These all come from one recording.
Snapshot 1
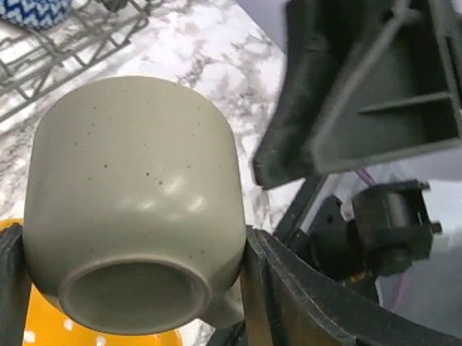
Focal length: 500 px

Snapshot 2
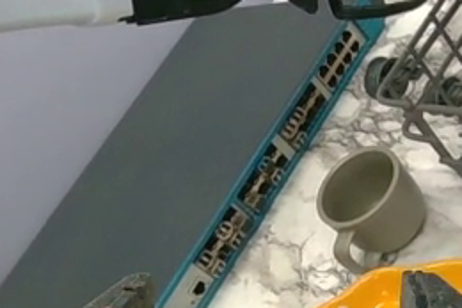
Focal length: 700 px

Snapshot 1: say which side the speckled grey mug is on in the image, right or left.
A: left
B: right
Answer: A
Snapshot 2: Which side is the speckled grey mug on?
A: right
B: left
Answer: A
